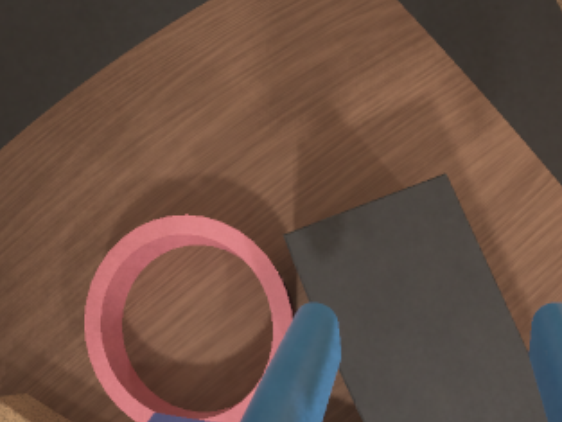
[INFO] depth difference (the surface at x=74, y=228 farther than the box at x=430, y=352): 8 cm.
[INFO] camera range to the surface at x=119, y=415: 22 cm.
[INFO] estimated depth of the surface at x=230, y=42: 26 cm.
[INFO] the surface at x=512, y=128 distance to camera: 23 cm.
